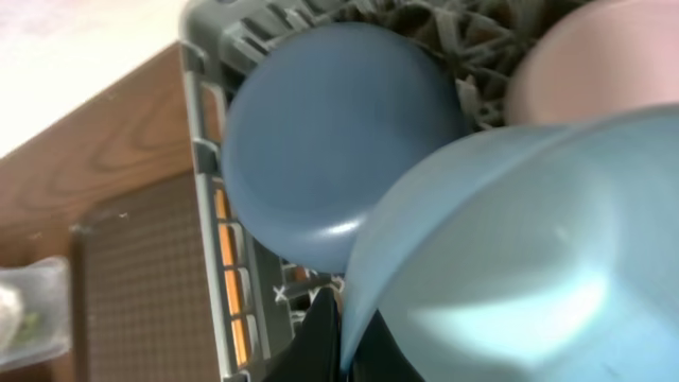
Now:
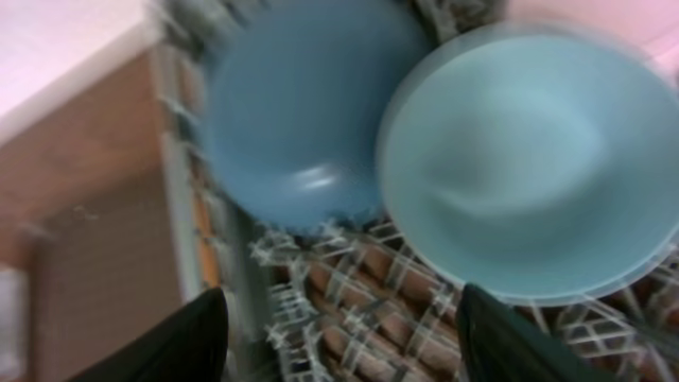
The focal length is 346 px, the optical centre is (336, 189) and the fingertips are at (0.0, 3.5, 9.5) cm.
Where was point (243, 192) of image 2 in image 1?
[261, 235]
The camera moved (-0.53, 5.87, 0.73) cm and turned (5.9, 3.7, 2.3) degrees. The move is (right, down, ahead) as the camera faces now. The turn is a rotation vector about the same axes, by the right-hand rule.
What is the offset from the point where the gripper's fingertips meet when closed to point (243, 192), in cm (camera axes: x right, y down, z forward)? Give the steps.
Match in image 1: (261, 235)
Lens distortion: small
Without the rotation = (261, 235) rotated by (-5.9, -3.7, -2.3) degrees = (238, 277)
Disparity in y = 277 - 192 = 85 px
Pixels from centre = 277 - 189 = 88 px
Depth = (focal length * move down - pixels from centre * move ahead) / disparity = (346 * 5.87 - 88 * 0.73) / 85 = (2031.02 - 64.24) / 85 = 1966.78 / 85 = 23.1 cm
Right of the camera = (x - centre x) * depth / focal length = (243 - 336) * 23.1 / 346 = -6.2 cm
Down from the camera = (y - centre y) * depth / focal length = (192 - 189) * 23.1 / 346 = 0.2 cm
From the fingertips = (right, down, depth) - fingertips = (-6.2, 0.2, 23.1) - (0.0, 3.5, 9.5) = (-6.2, -3.3, 13.6) cm
Would the fingertips close on that exact spot? no
